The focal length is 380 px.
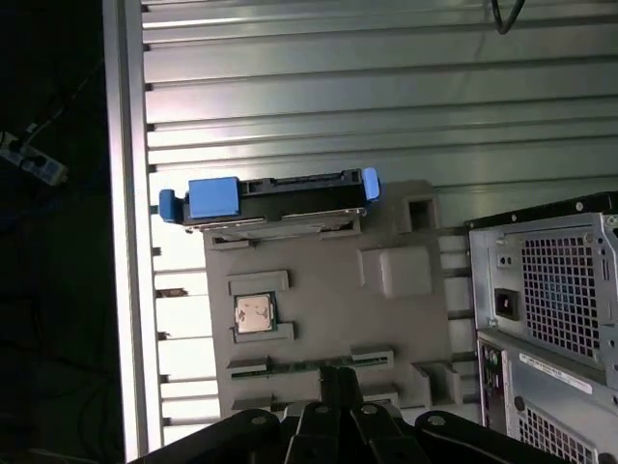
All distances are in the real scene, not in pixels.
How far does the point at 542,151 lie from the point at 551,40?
112 mm

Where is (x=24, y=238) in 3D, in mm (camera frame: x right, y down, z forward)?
(-860, 4, 1141)

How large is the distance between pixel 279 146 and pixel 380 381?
0.786 ft

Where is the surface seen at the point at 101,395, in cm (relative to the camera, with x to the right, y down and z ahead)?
(-62.4, 47.8, 113.7)

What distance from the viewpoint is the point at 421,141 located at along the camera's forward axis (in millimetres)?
367

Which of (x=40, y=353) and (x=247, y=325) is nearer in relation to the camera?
(x=247, y=325)

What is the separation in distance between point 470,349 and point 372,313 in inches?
3.97

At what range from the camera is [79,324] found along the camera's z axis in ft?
3.728

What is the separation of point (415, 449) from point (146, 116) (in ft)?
1.222

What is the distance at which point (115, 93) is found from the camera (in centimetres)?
36.4

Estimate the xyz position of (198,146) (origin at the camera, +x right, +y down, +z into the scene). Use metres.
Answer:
(-0.106, -0.087, 0.365)

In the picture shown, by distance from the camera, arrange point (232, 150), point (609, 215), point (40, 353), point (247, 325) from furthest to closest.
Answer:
point (40, 353) → point (232, 150) → point (247, 325) → point (609, 215)

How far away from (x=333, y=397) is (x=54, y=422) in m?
1.373

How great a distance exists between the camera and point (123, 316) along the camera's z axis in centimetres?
35.6

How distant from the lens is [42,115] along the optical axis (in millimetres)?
1171

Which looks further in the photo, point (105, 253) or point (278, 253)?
point (105, 253)

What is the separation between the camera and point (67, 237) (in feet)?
3.761

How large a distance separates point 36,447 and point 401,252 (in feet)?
4.640

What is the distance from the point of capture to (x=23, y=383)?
3.718 ft

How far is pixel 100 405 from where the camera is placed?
3.733 ft

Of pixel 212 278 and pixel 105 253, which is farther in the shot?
pixel 105 253

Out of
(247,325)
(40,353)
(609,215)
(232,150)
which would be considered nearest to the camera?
(609,215)

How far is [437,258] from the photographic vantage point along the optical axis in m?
0.358
